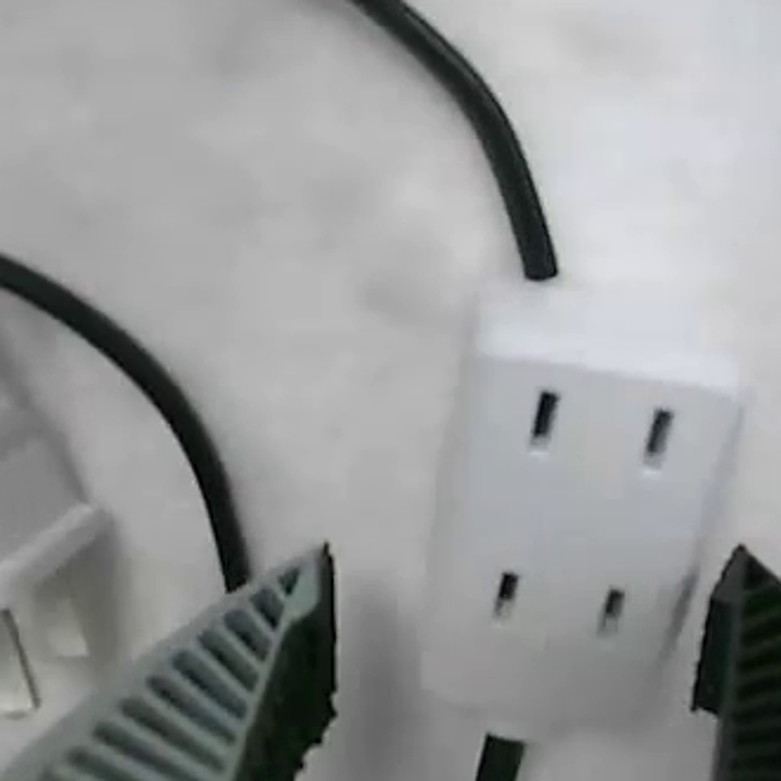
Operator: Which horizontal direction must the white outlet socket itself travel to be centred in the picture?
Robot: left
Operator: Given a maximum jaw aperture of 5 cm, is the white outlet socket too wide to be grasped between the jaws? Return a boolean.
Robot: False
